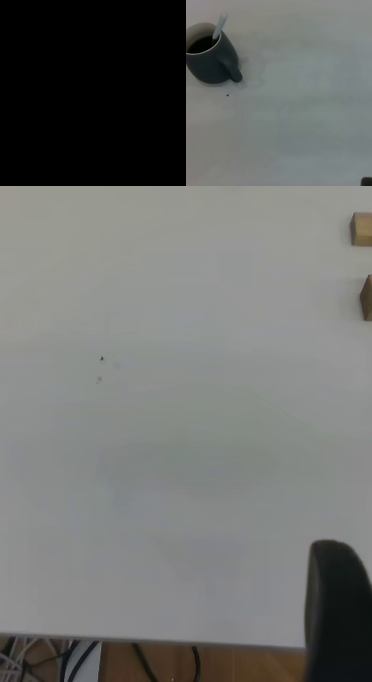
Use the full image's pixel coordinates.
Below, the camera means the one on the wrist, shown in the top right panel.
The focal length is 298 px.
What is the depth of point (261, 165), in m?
0.509
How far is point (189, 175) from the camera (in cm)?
50.9
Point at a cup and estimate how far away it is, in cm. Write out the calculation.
Position in the image: (209, 65)
Edge pixels: (188, 67), (232, 45)
Span in pixels = sqrt((232 - 188)^2 + (67 - 45)^2) = 49 px
Real span: about 9.3 cm
Depth = focal length * real span / span in pixels = 298 * 9.3 / 49 = 56.6 cm
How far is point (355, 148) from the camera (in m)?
0.514
